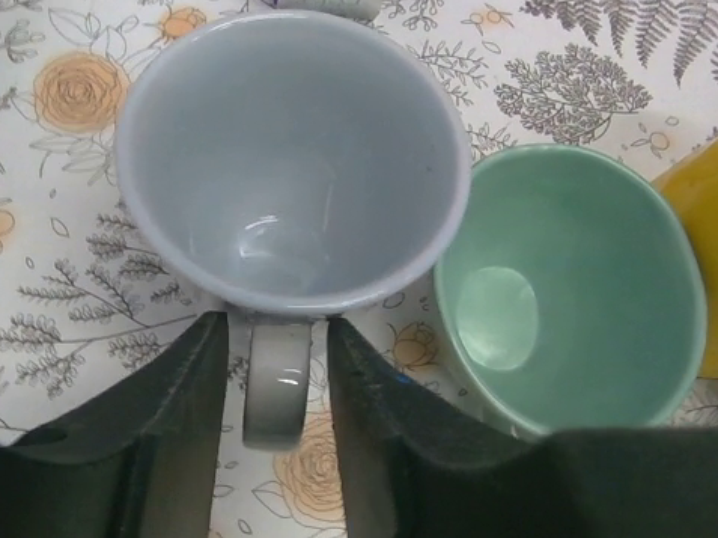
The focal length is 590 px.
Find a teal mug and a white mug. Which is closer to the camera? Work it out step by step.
Teal mug: pixel (569, 287), depth ≈ 22.3 cm
White mug: pixel (295, 154), depth ≈ 18.5 cm
Depths: 18.5 < 22.3
Closer to the camera: white mug
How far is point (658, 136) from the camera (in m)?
0.270
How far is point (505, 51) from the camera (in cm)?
27.7
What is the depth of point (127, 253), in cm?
23.2
